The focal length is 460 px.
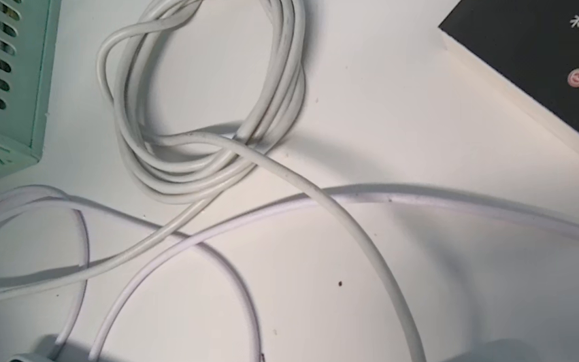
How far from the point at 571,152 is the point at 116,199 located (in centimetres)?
24.2

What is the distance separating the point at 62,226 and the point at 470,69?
25.0 centimetres

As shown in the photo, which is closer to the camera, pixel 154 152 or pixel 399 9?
pixel 399 9

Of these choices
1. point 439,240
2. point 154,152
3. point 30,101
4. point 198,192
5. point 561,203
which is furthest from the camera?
point 30,101

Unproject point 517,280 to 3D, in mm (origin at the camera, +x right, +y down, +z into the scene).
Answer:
(82, 33, 150)

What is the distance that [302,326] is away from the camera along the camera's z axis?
0.636 ft

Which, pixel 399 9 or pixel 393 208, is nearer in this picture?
pixel 393 208

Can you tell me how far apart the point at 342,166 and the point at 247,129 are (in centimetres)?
5.1

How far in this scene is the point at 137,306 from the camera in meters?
0.253

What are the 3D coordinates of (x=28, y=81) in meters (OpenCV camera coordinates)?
(-0.160, -0.054, 0.350)

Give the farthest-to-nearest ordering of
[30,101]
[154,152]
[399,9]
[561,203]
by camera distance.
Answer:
[30,101] → [154,152] → [399,9] → [561,203]

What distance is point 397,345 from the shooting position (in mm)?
167

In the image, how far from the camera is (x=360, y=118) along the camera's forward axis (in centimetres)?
21.4

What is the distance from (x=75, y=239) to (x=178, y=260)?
8.4 cm

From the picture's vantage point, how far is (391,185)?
0.192m

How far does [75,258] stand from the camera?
294mm

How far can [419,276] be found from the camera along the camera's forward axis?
0.563 ft

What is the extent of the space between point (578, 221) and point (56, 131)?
1.044 feet

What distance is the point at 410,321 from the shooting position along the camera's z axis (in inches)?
6.16

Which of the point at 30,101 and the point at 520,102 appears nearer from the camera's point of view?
the point at 520,102

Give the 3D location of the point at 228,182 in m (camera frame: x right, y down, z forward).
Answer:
(-0.027, 0.002, 0.245)

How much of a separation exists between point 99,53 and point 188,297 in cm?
14.3

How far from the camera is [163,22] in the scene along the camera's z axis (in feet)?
0.974
